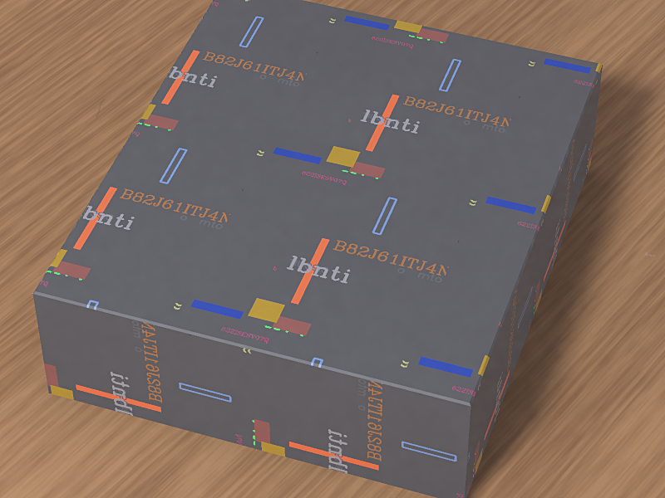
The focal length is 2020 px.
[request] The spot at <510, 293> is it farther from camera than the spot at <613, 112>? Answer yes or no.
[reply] No
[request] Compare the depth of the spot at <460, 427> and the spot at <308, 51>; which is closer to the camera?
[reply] The spot at <460, 427>
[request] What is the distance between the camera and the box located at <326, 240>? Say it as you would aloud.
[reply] Seventy-seven centimetres
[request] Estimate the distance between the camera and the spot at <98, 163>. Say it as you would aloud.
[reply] Eighty-nine centimetres
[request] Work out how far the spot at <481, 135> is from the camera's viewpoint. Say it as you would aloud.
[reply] Eighty-one centimetres
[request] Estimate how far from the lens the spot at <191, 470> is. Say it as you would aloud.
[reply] Seventy-seven centimetres
